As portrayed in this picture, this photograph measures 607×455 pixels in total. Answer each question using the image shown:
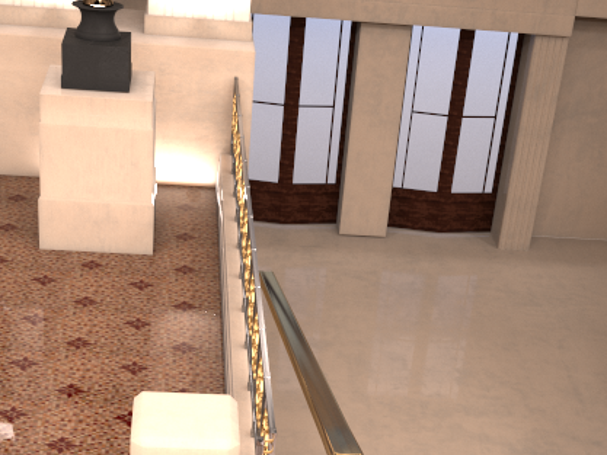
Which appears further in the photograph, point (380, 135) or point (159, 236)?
point (380, 135)

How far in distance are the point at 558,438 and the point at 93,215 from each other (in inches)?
245

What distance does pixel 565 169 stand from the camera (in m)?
17.5

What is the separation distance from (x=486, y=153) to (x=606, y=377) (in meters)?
4.26

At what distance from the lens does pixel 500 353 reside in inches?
559

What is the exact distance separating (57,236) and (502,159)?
33.2 ft

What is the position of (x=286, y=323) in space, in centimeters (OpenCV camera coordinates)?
(-10, 53, 715)

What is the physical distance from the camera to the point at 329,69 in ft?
54.6

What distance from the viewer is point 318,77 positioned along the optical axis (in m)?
16.7

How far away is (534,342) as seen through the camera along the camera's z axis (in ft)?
47.8

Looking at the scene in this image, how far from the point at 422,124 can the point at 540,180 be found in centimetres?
167

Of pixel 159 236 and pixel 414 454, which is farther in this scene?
pixel 414 454

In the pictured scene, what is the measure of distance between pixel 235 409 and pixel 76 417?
5.46 ft

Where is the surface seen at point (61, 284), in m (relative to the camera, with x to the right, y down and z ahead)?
(-1.42, 0.33, 7.66)

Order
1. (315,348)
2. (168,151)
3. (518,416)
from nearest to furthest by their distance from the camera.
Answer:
(168,151) < (518,416) < (315,348)

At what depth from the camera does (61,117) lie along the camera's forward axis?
25.8ft

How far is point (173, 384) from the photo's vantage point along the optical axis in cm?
661

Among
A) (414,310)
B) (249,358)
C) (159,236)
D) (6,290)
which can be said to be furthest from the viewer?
(414,310)

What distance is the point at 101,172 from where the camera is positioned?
26.2 ft

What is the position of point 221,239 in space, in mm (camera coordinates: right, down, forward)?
(-499, 76, 8007)

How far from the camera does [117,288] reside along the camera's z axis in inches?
302

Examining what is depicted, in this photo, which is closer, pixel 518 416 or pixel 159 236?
pixel 159 236

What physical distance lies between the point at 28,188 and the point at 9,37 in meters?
0.99
